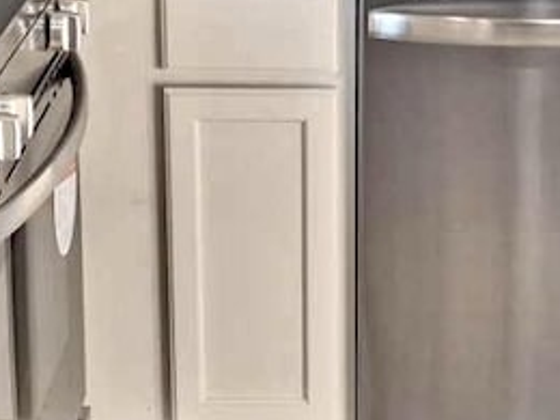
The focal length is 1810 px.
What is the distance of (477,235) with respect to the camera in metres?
2.48

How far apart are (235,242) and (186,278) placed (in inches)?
3.5

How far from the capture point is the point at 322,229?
249 centimetres

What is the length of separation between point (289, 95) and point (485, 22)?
0.28 m

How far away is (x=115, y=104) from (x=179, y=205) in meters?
0.17

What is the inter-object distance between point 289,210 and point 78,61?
1.46 ft

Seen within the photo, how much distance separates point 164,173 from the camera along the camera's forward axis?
248 cm

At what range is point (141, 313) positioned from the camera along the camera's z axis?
255 cm

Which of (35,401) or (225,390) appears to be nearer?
(35,401)

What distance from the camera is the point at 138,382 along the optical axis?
2588mm

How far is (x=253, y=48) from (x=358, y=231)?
30cm

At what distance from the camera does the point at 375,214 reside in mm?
2481

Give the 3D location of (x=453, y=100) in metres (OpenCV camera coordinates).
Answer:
(0.23, -0.15, 2.42)

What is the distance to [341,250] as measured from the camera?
2.50 metres

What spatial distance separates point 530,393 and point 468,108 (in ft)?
1.39

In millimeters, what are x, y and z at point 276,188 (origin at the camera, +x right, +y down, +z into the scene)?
(-4, -29, 2474)

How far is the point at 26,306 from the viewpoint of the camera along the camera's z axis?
6.71 ft

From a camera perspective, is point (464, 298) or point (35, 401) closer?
point (35, 401)

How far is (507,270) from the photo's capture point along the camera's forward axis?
97.9 inches

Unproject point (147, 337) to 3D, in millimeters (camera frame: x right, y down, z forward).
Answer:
(-187, 179, 2563)
